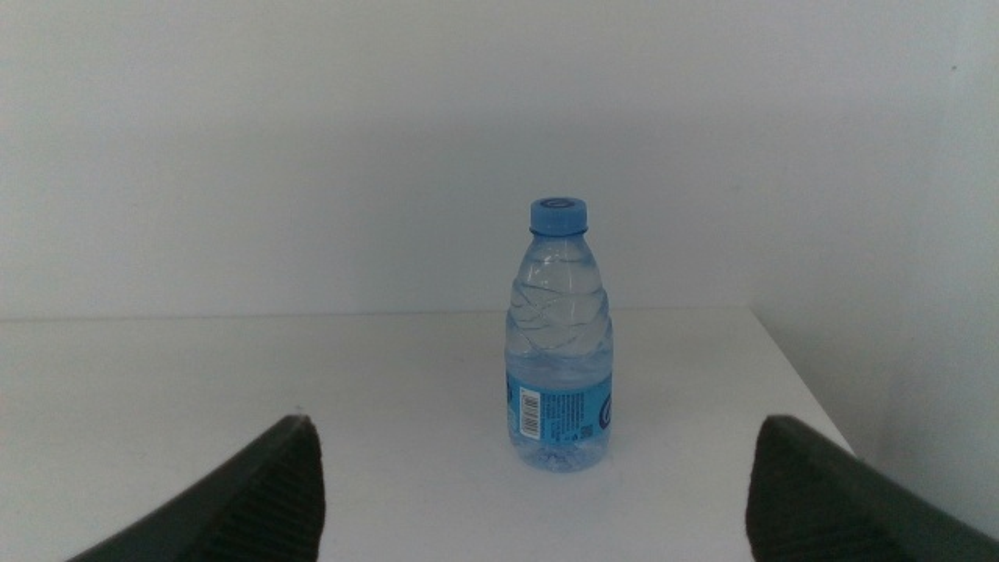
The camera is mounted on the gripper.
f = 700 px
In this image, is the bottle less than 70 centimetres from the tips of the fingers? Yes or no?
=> yes
